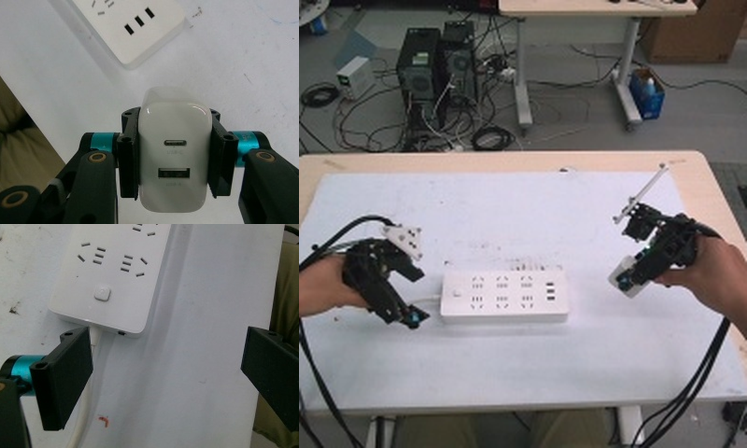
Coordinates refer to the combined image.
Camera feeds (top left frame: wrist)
Input: Could you estimate how far the point at (60, 36) is from the camera?
Output: I'd estimate 25.0 cm.
Input: What's the z-distance of the point at (61, 55) from the camera?
Output: The point at (61, 55) sits about 25.0 cm away.
Input: What's the as-the-crow-flies distance from the point at (189, 143) to the point at (155, 214)?
Output: Around 18.8 cm.
Input: Determine whether the point at (161, 32) is located at a distance greater than 9 cm from the camera. Return a boolean.
Output: True
Input: Estimate the camera's range to the white USB charger at (175, 154).
Output: I'd say 9.0 cm.
Input: 90 cm — is the point at (41, 140) closer than that to the camera? Return a boolean.
Output: True
Input: How far back from the lens is the point at (189, 143)?
Output: That's 8.8 cm.
